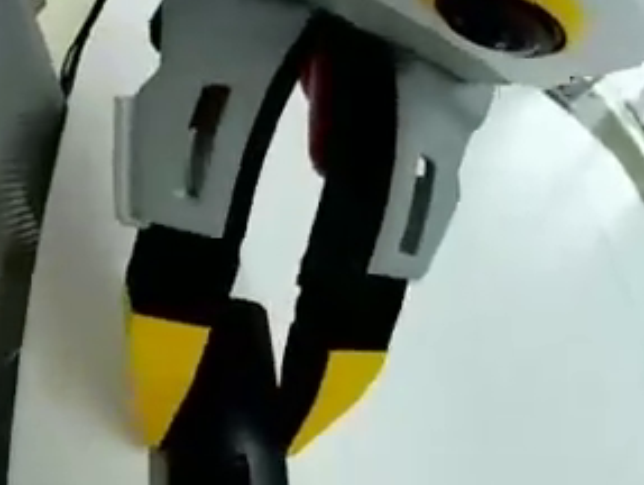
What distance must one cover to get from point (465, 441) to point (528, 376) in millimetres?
85

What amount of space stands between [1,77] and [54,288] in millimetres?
99

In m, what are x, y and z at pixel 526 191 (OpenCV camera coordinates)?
(0.207, -0.054, 0.442)

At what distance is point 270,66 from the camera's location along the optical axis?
0.350 feet

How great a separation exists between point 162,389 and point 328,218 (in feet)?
0.23

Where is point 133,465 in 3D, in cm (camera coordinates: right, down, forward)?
(-5.8, 7.2, 13.0)

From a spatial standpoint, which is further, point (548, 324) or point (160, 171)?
point (548, 324)

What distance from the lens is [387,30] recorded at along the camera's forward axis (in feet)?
0.35

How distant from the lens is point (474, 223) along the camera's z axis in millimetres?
338

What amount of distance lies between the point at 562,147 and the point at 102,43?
0.66 metres

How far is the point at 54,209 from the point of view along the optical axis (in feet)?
0.56

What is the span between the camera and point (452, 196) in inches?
5.50

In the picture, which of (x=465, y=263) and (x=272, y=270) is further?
(x=465, y=263)

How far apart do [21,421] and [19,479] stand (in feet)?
0.06

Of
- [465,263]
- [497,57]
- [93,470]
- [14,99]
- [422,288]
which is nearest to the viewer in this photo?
[497,57]

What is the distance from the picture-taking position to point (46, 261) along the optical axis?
0.15 meters

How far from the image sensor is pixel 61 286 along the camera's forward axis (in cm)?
15.3

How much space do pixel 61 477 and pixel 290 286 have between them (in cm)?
12.5

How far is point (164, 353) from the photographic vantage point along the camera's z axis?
0.12 metres

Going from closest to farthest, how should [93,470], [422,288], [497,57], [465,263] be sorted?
[497,57]
[93,470]
[422,288]
[465,263]

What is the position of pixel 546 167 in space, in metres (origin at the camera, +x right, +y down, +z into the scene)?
(0.284, -0.098, 0.538)

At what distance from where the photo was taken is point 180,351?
0.403 feet
